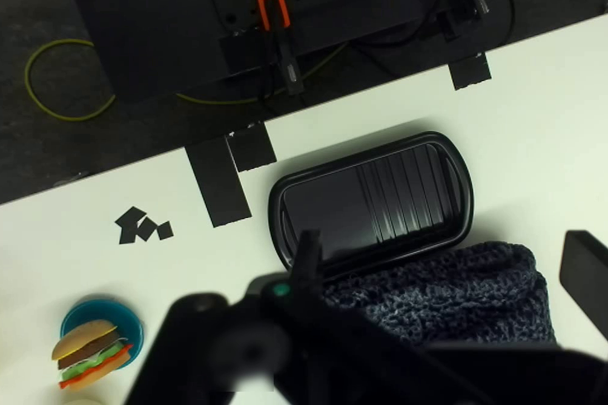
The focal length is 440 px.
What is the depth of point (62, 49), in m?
1.256
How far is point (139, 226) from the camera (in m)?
0.565
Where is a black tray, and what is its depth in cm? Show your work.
Pixel: (385, 200)
Edge pixels: (273, 240), (470, 179)
Span in the image = √((470 − 273)² + (240 − 179)²) = 206 px
True span ≈ 26.3 cm
Distance from the camera = focal length × true span / span in the image = 440 × 26.3 / 206 = 56.2 cm
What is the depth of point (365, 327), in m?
0.093
